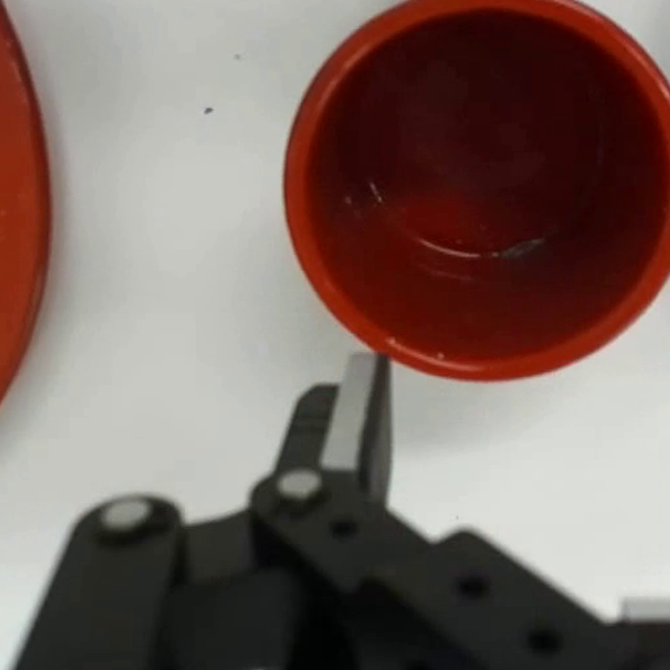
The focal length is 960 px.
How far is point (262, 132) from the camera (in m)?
0.298
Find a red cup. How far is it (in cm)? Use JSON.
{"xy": [489, 180], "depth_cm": 29.7}
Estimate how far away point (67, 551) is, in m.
0.104
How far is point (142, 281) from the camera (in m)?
0.312
